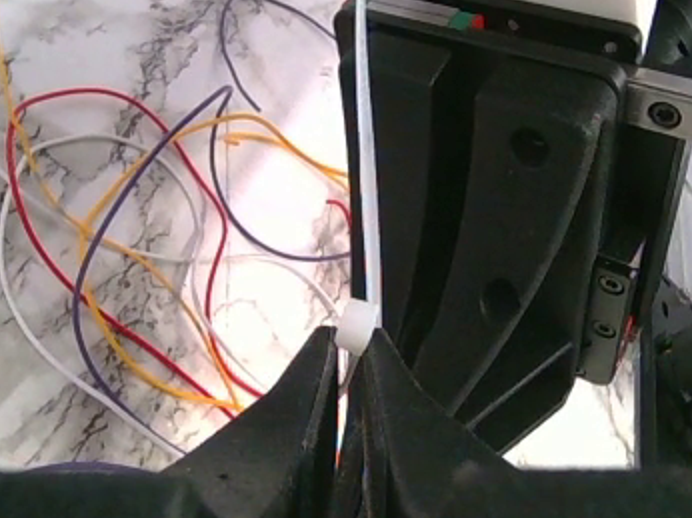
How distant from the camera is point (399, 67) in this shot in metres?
0.148

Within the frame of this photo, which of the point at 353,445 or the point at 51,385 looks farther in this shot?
the point at 51,385

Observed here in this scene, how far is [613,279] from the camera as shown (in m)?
0.172

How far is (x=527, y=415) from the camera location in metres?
0.199

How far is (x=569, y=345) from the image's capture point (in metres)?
0.187

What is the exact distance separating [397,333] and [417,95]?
0.051 m

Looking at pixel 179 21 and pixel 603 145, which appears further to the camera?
pixel 179 21

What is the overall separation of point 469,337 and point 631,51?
0.207 ft

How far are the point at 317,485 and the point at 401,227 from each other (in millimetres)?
70

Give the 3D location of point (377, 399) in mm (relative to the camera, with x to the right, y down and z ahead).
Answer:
(4, 19, 107)

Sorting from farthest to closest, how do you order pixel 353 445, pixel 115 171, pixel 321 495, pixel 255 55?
pixel 255 55 → pixel 115 171 → pixel 353 445 → pixel 321 495

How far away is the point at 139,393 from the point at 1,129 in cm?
10.4

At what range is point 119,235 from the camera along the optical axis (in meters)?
0.282

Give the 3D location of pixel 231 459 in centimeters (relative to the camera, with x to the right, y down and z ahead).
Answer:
(-1.3, 2.2, 8.6)

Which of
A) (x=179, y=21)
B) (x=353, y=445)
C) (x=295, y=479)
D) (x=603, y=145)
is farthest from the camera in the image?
(x=179, y=21)

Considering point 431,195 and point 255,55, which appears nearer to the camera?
point 431,195

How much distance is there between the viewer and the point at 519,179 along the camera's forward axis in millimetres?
142

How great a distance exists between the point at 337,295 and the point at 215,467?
0.259 metres

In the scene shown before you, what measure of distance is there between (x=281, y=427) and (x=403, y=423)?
0.015 m

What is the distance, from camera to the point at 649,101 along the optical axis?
140 millimetres

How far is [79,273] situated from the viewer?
26.2 centimetres

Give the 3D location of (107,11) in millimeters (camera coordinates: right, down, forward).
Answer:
(-103, -107, 337)

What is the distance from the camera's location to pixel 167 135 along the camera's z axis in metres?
0.323
